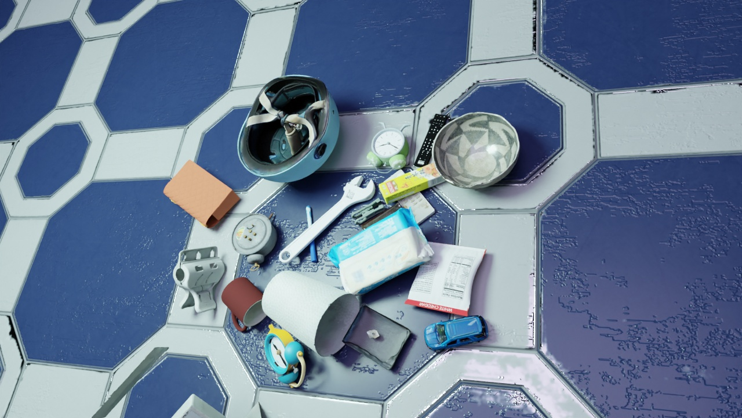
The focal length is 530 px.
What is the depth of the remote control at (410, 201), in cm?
116.7
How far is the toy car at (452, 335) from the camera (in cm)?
99.9
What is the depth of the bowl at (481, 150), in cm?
111.3
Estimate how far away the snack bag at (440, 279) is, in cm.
104.7
